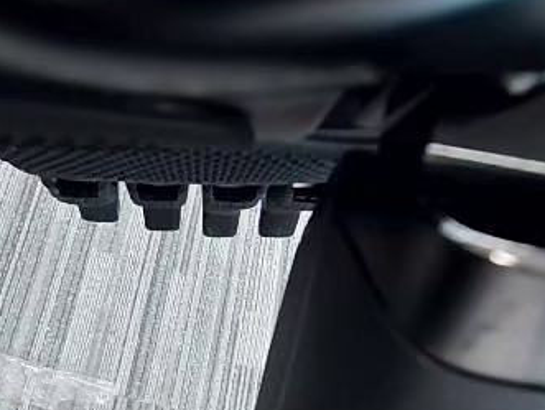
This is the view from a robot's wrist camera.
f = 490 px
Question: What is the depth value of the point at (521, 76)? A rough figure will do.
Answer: approximately 5 centimetres

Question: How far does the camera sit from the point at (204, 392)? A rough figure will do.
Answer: approximately 61 centimetres

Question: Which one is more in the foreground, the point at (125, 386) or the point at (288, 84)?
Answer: the point at (288, 84)

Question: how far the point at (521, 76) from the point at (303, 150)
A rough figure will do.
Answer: approximately 2 centimetres

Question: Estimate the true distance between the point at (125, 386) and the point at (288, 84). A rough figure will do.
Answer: approximately 59 centimetres

